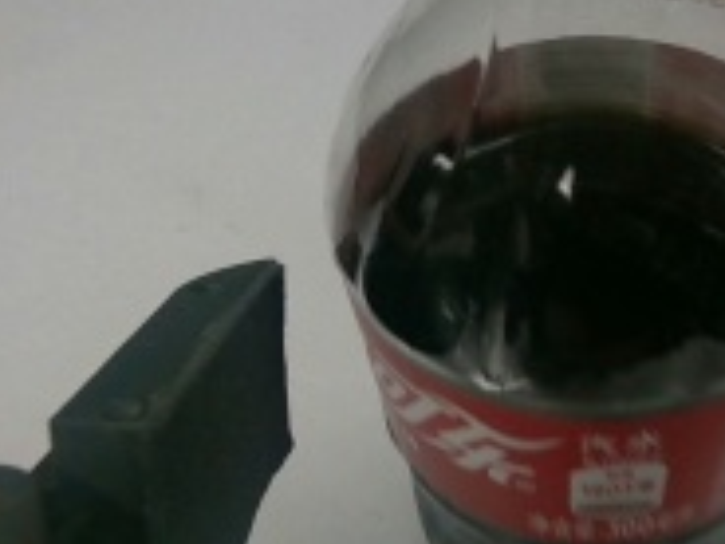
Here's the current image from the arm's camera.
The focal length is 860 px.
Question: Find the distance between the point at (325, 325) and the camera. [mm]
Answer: about 217 mm

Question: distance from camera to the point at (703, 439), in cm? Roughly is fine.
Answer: about 8 cm

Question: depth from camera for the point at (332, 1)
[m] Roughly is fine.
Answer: about 0.31 m

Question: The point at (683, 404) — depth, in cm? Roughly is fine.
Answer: about 8 cm

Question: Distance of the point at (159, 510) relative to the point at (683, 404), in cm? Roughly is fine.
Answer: about 5 cm

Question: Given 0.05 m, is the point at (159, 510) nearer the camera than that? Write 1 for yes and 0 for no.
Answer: 0

